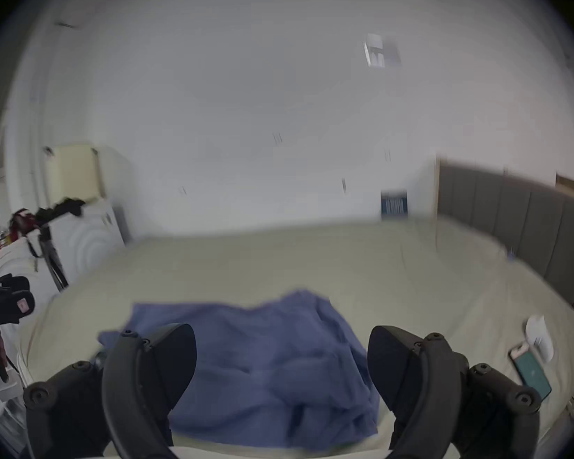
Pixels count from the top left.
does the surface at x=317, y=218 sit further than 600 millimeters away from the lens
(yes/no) yes
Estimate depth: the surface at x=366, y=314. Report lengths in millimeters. Roughly 403 millimeters.
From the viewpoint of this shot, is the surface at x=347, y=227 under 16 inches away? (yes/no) no
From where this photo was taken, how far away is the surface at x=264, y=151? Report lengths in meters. 1.030 meters or so.
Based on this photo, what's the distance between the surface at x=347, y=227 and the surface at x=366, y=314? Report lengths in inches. Roughly 23.2 inches.
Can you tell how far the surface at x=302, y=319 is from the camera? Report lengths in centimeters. Depth: 36.5 centimeters.
